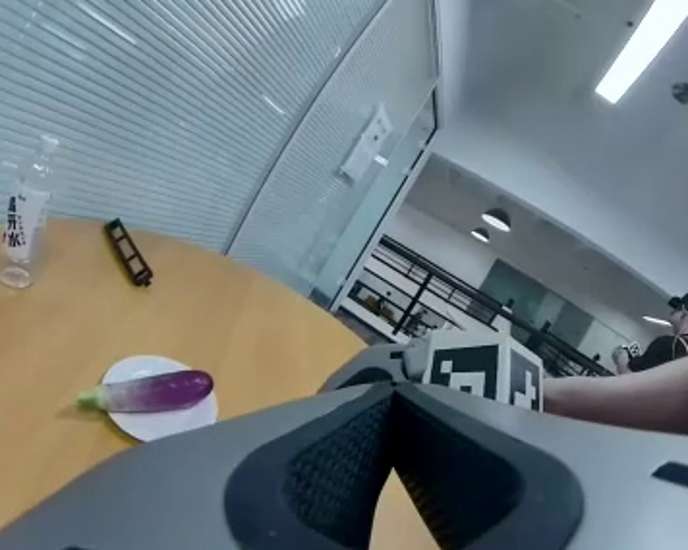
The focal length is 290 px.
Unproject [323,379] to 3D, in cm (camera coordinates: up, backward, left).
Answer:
(-22.4, -62.5, 4.6)

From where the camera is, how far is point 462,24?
1.580 meters

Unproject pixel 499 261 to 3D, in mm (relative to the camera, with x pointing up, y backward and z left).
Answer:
(168, -4048, -2358)

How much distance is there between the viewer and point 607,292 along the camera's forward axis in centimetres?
344.2

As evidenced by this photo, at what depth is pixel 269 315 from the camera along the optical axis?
76.2cm

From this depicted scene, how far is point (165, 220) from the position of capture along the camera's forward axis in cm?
87.4

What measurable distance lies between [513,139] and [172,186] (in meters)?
3.213

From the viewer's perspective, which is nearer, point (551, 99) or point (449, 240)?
point (551, 99)

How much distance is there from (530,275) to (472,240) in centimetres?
106.4

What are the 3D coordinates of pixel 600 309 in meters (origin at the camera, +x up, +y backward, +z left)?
(-0.660, -3.497, -3.886)

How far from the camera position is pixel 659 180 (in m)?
1.913

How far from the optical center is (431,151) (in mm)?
2919

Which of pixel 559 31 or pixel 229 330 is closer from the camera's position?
pixel 229 330

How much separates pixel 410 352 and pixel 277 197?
1219mm

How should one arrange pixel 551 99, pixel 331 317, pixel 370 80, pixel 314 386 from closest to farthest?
pixel 314 386, pixel 331 317, pixel 370 80, pixel 551 99

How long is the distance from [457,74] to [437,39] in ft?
2.618

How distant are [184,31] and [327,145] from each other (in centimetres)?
89.8

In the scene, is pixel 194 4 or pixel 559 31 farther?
pixel 559 31

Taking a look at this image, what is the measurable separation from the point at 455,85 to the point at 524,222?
2.608 meters

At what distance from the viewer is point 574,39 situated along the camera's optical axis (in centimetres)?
138.8

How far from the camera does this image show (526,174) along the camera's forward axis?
2617 mm

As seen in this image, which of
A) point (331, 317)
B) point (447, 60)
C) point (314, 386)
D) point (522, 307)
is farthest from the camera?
point (522, 307)

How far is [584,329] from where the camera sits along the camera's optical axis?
3.563 metres
